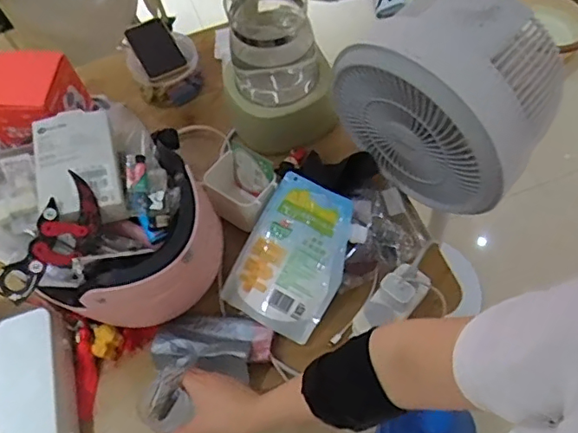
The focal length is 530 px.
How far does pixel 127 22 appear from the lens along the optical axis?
152.9 centimetres

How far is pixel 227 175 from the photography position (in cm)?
85.3

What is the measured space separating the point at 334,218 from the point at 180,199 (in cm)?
21.6

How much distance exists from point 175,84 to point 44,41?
0.67m

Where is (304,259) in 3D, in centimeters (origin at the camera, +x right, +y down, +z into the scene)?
(2.2, 5.9, 73.0)

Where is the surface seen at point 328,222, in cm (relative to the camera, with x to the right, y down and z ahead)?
(5.5, 0.9, 73.3)

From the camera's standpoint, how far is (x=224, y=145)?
0.90m

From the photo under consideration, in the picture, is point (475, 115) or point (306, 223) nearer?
point (475, 115)

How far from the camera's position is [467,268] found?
1442mm

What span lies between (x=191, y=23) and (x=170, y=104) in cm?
147.2

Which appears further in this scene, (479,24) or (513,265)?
(513,265)

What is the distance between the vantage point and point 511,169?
59.8cm

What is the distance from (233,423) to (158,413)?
0.10 metres

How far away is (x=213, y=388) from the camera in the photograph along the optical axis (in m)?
0.60

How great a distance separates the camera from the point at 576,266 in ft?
6.52

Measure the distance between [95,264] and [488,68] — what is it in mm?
482

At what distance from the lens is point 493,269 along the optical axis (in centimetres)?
217.4

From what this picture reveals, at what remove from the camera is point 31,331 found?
708 mm

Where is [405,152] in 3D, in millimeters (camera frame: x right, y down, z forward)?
(159, -87, 719)

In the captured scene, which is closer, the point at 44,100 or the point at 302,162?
the point at 44,100

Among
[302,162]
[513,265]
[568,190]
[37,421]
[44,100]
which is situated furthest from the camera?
[513,265]

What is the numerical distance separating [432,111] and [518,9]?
0.17 metres

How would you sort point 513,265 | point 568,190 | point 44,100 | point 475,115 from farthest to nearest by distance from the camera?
1. point 513,265
2. point 568,190
3. point 44,100
4. point 475,115
